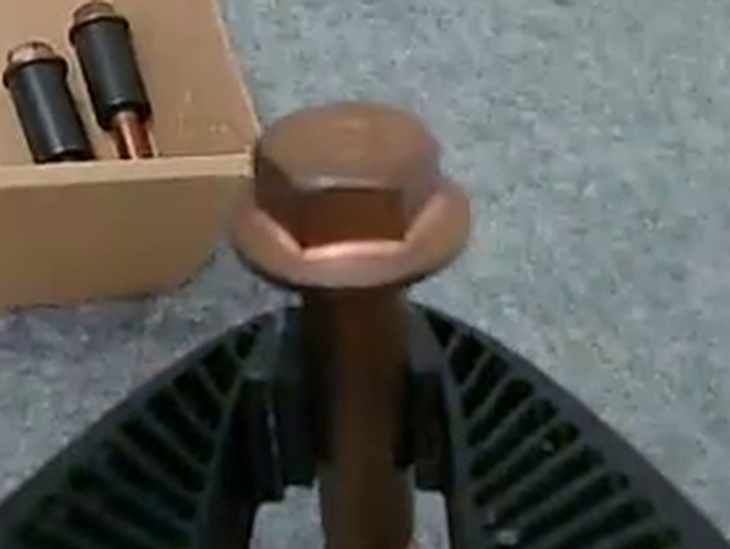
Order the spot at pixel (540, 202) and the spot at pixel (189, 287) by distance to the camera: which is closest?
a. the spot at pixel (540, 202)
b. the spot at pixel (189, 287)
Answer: b.
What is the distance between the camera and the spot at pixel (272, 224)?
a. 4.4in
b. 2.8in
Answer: a.
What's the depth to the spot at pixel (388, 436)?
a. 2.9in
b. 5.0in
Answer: b.
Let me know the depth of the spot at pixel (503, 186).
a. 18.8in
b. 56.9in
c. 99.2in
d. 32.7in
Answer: a.
